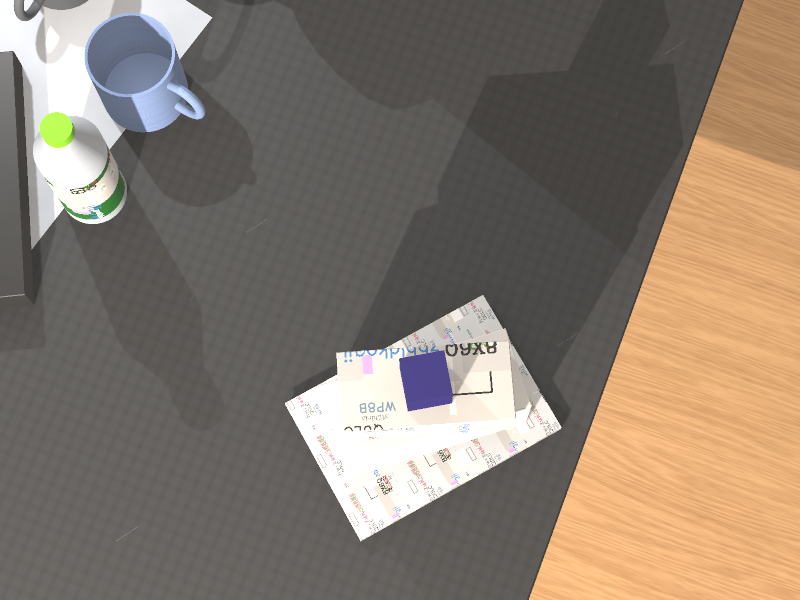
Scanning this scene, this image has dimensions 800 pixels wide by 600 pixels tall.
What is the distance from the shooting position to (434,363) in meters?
1.473

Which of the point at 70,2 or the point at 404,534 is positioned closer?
the point at 404,534

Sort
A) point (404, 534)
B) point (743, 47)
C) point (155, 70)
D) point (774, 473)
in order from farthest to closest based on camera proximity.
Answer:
point (743, 47) > point (774, 473) > point (155, 70) > point (404, 534)

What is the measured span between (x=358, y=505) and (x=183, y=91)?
17.23 inches

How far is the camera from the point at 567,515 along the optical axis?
2349 mm

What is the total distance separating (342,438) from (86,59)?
1.485ft

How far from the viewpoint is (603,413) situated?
2.385m

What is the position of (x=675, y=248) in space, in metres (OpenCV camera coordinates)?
(0.399, -0.075, 2.445)

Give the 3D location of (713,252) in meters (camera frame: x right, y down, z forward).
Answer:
(0.454, -0.069, 2.443)

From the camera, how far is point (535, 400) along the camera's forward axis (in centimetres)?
164.6

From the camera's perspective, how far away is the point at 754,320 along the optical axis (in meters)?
2.417

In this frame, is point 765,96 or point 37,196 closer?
point 37,196

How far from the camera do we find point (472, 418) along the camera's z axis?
1.501 m

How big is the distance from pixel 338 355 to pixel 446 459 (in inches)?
7.29

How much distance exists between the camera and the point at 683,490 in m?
2.356

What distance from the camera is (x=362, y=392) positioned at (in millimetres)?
1508

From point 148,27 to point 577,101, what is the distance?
17.38 inches
